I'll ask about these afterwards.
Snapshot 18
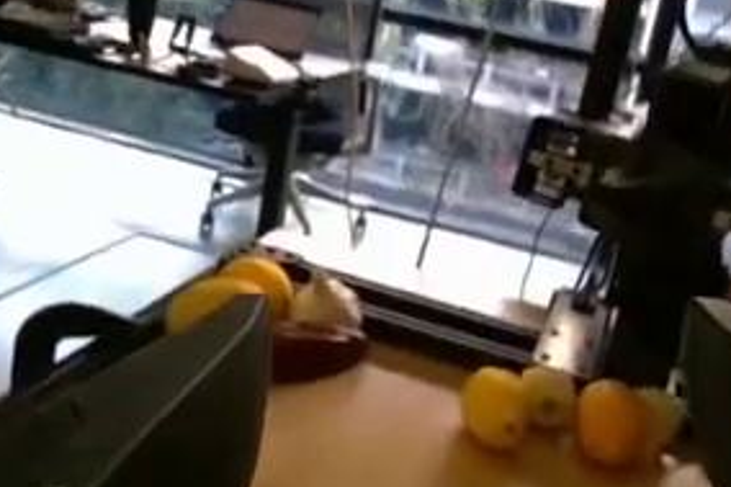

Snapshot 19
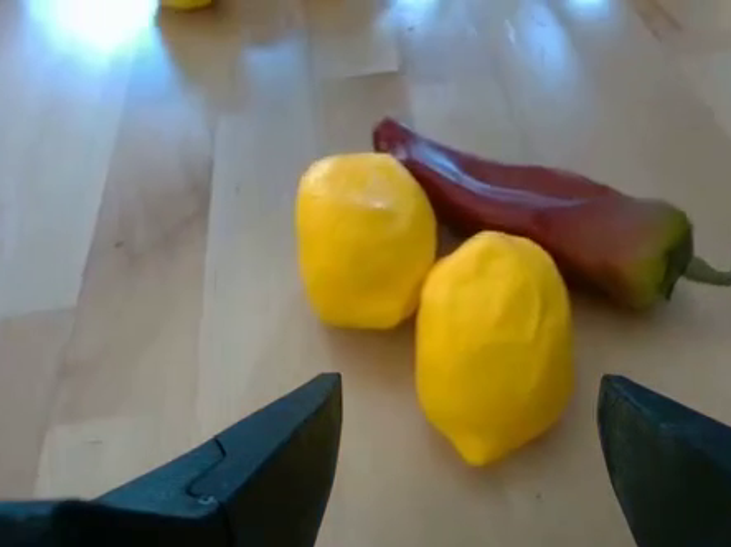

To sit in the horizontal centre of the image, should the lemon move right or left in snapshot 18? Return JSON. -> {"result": "left"}
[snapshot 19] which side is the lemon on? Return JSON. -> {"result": "right"}
